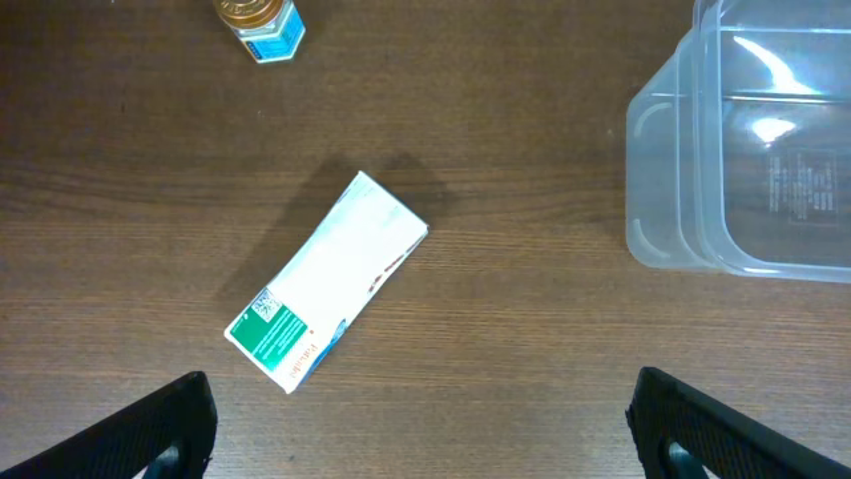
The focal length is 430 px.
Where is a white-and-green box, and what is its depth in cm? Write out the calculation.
Pixel: (285, 331)
Endpoints: (256, 365), (396, 199)
Span in pixels = √((396 - 256)² + (365 - 199)²) = 217 px
True span ≈ 11.7 cm
Distance = focal length × true span / span in pixels = 430 × 11.7 / 217 = 23.2 cm
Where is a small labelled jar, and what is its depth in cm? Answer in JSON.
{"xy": [263, 20], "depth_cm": 24.9}
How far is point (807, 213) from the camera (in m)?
0.269
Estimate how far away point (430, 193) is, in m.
0.275
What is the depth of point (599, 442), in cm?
25.4
